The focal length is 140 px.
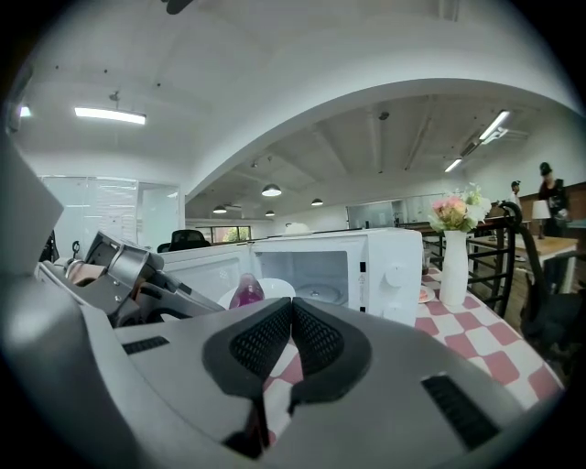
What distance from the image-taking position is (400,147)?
2.90 m

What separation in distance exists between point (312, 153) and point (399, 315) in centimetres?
413.2

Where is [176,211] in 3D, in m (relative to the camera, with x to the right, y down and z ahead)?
(-2.666, -0.500, 2.546)

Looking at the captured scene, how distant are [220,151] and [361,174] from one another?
187.28 inches

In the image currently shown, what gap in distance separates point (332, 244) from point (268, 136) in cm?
158.5

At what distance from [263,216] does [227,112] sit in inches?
159.35

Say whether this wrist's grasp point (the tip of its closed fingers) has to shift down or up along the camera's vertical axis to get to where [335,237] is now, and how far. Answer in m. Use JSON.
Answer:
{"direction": "up", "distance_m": 0.043}

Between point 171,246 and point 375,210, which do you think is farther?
point 375,210

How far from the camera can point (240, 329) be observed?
6.1cm

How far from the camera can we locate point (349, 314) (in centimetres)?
7.7

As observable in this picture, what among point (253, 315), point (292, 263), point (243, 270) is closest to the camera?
point (253, 315)

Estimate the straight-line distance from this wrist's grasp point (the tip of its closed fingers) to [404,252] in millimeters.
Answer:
218

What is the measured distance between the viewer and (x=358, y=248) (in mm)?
273

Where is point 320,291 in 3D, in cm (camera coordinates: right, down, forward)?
(9.2, 21.1, 47.3)

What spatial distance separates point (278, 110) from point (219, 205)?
4.55 meters

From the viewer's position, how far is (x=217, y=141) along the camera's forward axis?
74.95 inches

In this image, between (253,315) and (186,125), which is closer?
(253,315)

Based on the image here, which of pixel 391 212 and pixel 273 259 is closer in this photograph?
pixel 273 259

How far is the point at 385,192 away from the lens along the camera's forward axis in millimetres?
4394

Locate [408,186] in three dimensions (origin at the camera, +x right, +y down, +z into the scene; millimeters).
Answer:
(4075, -1672, 3967)

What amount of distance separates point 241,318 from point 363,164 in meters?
5.15

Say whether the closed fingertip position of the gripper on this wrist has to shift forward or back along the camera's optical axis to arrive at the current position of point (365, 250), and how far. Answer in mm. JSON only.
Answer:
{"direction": "forward", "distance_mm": 159}

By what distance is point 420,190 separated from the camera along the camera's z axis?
3774mm

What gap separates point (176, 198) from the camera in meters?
2.53

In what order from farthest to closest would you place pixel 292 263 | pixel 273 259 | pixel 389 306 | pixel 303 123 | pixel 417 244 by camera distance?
1. pixel 303 123
2. pixel 292 263
3. pixel 273 259
4. pixel 389 306
5. pixel 417 244

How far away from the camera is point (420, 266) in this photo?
0.18 metres

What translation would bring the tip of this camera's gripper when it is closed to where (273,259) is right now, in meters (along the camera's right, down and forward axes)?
(-0.077, 0.052, 0.431)
